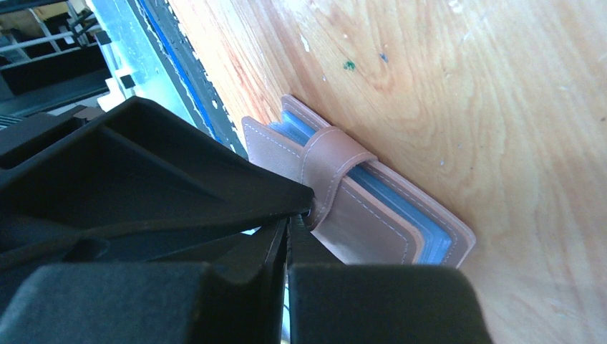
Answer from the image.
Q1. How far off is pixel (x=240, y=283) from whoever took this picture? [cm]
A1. 4.3 cm

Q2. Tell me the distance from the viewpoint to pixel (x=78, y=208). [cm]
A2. 9.0 cm

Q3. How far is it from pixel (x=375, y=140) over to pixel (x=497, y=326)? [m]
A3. 0.079 m

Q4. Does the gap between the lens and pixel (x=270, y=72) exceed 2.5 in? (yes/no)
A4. yes

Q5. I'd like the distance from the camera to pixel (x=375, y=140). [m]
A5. 0.117 m

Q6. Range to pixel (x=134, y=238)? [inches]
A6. 3.2 in

